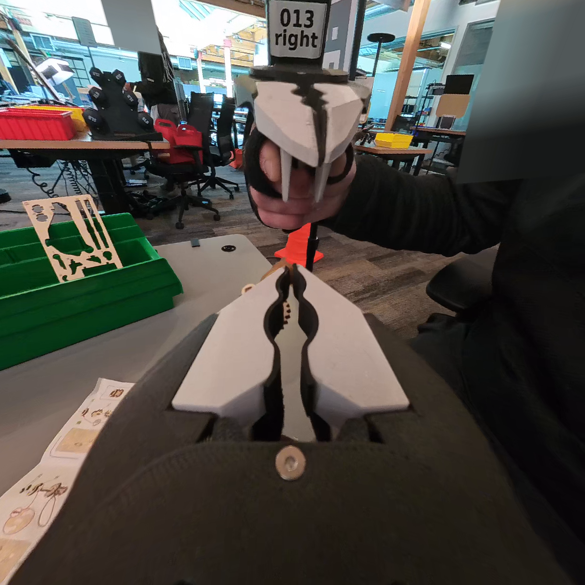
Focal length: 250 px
**Depth estimate for the point at (561, 345), please.**
0.7 ft.

**How far does the point at (91, 371) lie from the point of view of this shot?**
1.0 ft.

**In terms of depth, which comes first from the camera: the point at (78, 251) or the point at (100, 186)?**
The point at (78, 251).

**How much distance lies between the point at (371, 62) and the point at (100, 186), point to point?**
18.4 ft.

**Give me the depth of the point at (371, 62).**
15.2 ft.

